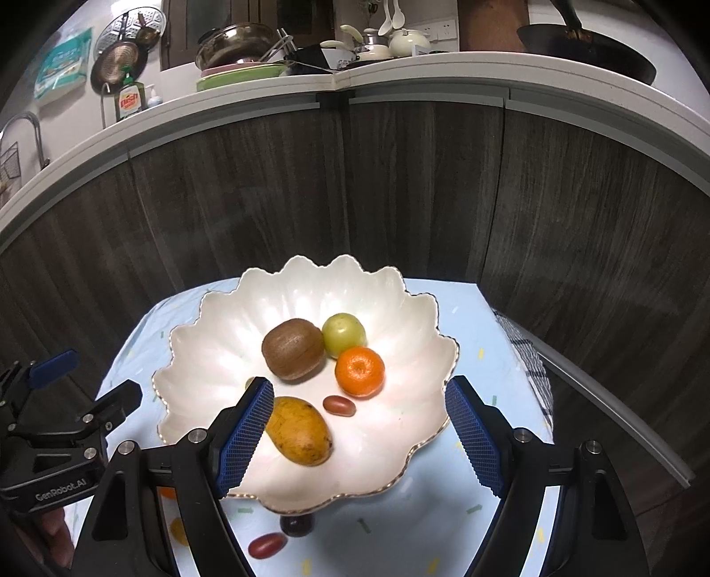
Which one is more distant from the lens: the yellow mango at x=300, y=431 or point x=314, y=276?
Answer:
Point x=314, y=276.
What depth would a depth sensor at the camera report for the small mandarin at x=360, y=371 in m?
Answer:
0.242 m.
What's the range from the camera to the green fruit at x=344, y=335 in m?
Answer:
0.272 m.
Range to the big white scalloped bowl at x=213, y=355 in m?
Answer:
0.279 m.
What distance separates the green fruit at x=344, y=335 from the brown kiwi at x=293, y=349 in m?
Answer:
0.053 m.
